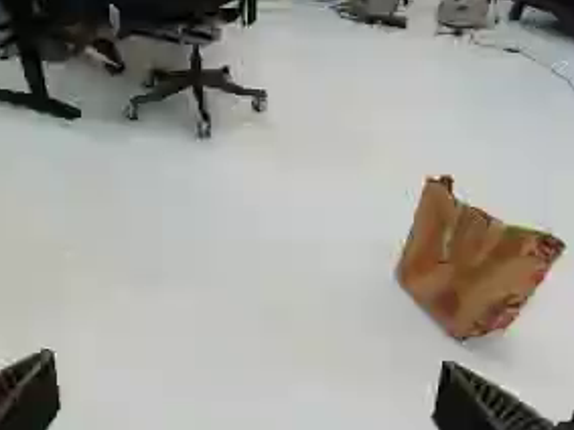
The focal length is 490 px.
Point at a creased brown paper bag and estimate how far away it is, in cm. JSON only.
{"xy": [471, 268], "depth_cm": 124.4}
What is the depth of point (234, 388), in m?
1.167
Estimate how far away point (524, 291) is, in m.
1.176
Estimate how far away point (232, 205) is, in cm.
176.2
